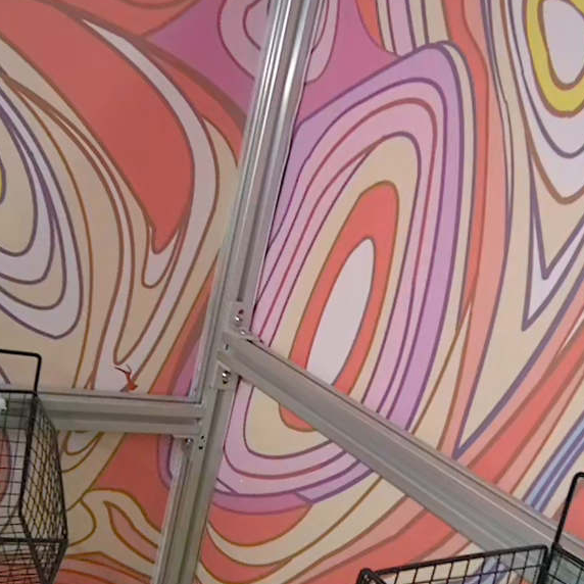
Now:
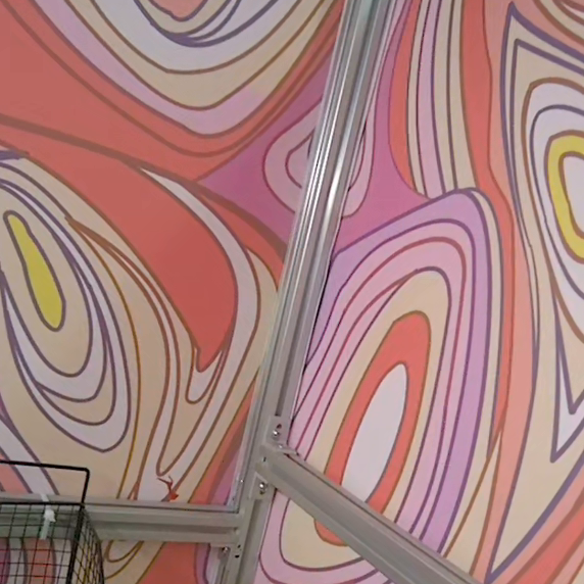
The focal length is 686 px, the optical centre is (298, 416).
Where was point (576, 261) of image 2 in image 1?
[553, 115]
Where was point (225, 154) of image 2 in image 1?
[176, 7]
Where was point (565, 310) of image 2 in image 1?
[540, 169]
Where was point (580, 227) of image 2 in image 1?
[559, 77]
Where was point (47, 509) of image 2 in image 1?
out of view
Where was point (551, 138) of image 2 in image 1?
out of view
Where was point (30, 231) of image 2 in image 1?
out of view
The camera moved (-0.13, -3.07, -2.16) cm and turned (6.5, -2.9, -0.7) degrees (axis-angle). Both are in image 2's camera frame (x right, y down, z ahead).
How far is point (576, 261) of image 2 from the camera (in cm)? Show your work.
In image 1: (553, 115)
Lens distortion: small, but non-square pixels can throw off triangulation
Estimated depth: about 49.7 cm
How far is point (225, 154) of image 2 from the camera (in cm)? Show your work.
In image 1: (176, 7)
Lens distortion: small, but non-square pixels can throw off triangulation
Estimated depth: about 67.6 cm
